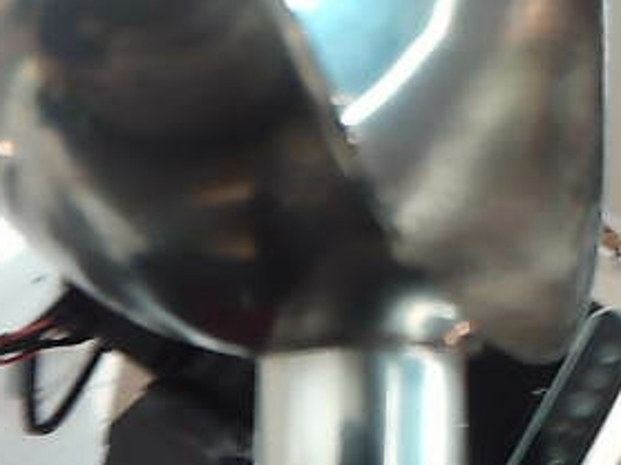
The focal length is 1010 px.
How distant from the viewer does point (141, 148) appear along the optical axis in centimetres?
7.8

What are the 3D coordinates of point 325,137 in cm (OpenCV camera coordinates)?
(0.1, -0.7, 7.6)

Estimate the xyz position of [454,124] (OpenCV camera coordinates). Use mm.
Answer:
(11, -9, 80)

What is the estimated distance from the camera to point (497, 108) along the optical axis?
0.267 feet

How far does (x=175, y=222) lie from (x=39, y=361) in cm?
47.5

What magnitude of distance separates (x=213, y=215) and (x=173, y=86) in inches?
0.42

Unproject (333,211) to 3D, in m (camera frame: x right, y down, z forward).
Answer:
(0.002, -0.002, 0.078)

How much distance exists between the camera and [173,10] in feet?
0.237

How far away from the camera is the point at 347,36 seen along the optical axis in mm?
74

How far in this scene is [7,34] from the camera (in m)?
0.077

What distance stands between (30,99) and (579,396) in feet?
0.934

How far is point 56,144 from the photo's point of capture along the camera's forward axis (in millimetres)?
80

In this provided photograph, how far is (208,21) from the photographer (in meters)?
0.072

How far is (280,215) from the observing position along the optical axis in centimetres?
7.8

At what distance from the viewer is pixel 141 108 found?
3.00 inches
